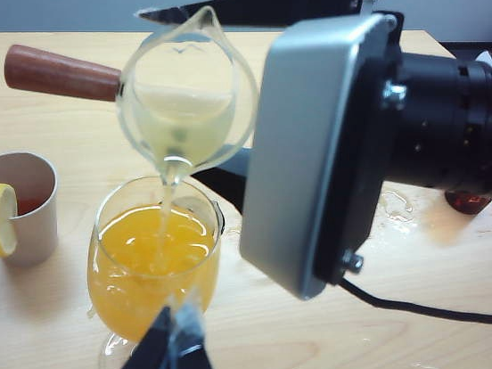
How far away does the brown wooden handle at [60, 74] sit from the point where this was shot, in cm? 16.8 centimeters.
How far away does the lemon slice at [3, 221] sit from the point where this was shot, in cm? 30.6 centimeters.
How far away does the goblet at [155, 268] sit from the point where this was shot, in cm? 21.9 centimeters.
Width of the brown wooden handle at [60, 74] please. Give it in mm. 16 millimeters.
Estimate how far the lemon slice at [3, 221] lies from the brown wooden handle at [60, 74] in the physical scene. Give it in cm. 18.6 centimeters.
